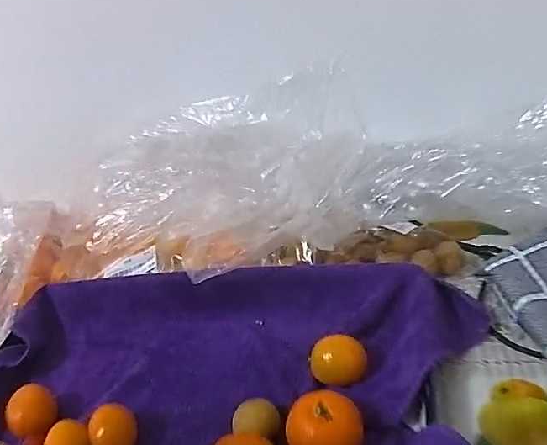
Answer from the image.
- If I'm looking through this camera, how far away is point (x=0, y=173) in inches?
= 20.5
- Point (x=360, y=303) — depth in inches?
= 13.9
- Quick one: depth of point (x=122, y=16) in inches?
= 16.9
- Distance of point (x=230, y=77) from camera < 43 inches? Return a boolean.
= True
